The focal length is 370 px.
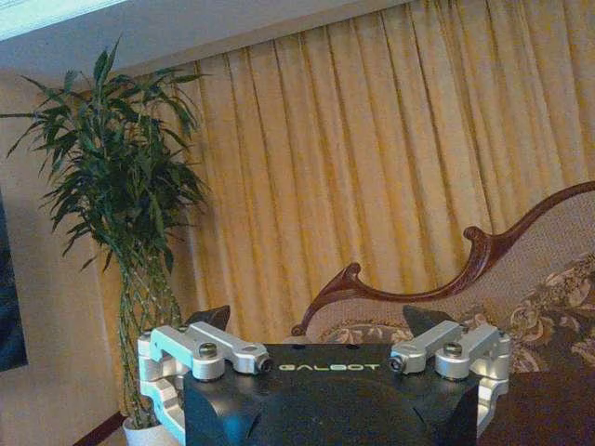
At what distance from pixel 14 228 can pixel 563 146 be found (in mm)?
3139

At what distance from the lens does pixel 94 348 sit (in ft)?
7.956

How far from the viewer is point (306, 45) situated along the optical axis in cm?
232.3

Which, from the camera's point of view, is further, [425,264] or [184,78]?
[425,264]

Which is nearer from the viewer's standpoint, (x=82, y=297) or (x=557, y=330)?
(x=557, y=330)

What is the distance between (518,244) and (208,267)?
177.2 cm

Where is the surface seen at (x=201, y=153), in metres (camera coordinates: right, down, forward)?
(-0.653, -0.489, 2.442)

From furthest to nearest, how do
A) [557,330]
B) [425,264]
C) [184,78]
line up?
[425,264], [184,78], [557,330]

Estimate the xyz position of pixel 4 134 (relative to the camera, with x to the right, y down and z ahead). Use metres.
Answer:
(-1.690, -0.531, 2.078)

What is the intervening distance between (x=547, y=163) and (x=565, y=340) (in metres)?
1.209

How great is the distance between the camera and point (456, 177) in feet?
6.912

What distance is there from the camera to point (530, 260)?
1.542 meters

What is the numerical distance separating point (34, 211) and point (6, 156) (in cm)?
33.8

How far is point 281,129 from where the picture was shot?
234.6cm

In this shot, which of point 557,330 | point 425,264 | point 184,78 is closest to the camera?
point 557,330

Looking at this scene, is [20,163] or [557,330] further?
[20,163]

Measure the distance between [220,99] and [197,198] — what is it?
768 mm

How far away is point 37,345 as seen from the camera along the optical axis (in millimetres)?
2059

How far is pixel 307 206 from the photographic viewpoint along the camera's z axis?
2312mm

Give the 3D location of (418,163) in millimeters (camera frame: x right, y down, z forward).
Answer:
(709, -373, 2159)

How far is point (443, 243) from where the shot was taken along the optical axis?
6.971 ft

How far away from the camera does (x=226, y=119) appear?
2.413 m

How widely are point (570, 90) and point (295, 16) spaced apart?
63.69 inches
